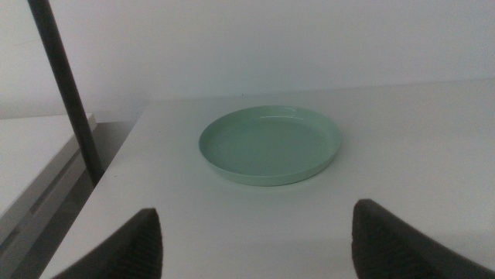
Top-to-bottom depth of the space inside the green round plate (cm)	1.7 centimeters
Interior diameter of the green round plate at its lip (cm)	18.2 centimeters
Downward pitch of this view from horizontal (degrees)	29 deg
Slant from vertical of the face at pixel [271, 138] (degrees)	90 deg
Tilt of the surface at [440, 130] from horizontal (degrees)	0 deg
